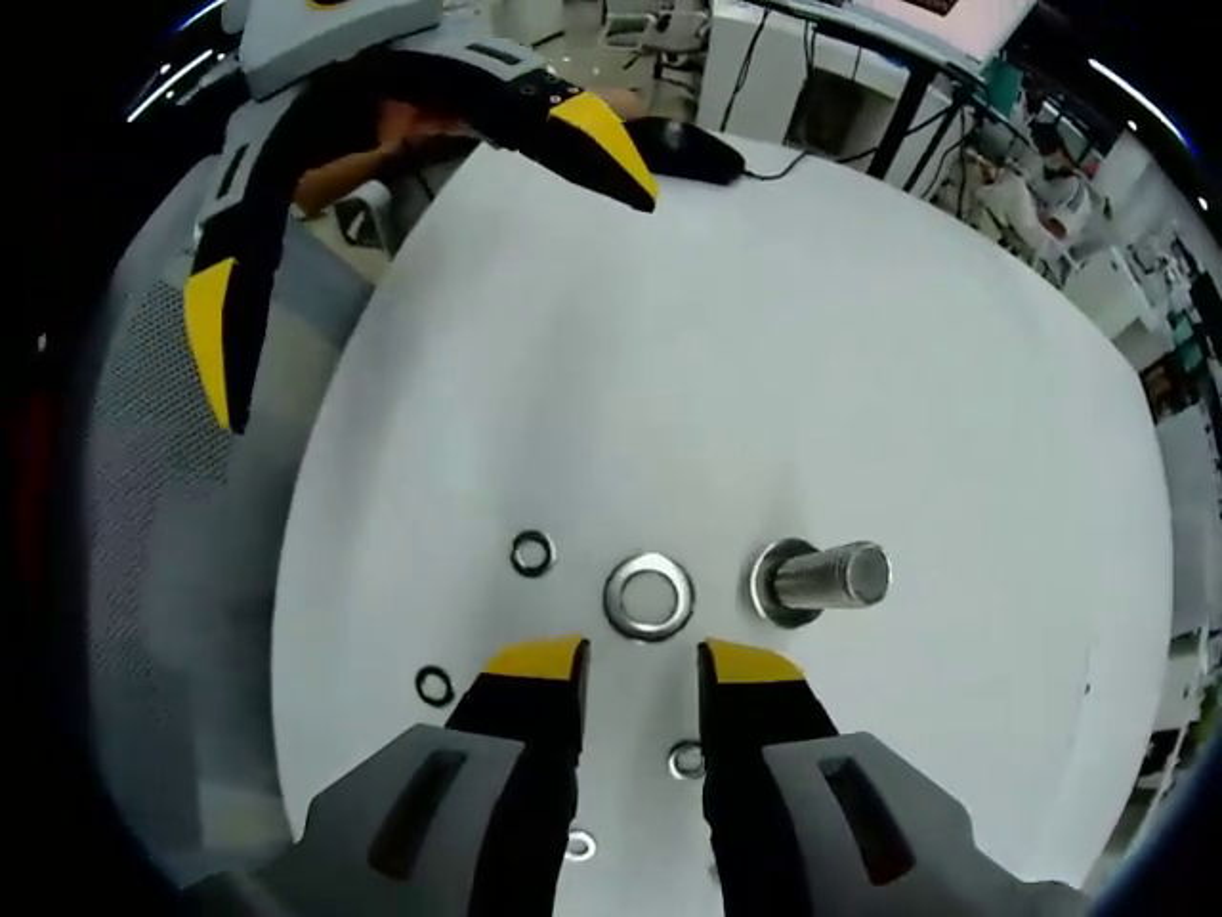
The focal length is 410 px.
Under the convention that brightness falls off with distance from the lens in a depth image, which object shows up more brightly, the large washer near <650, 595> or the large bolt near <821, 579>?
The large bolt
In a depth map where nearer surfaces are rendered brighter, which of the others near <531, 554> or the large bolt near <821, 579> would appear brighter?
The large bolt
To increase the gap between the others near <531, 554> and the large bolt near <821, 579> by moving only the others near <531, 554>, do I sweep it right or left in the image?
Left
Sweeping your eyes across the image from left to right, which do you reach first, the large bolt near <821, 579> or the others near <531, 554>?
The others
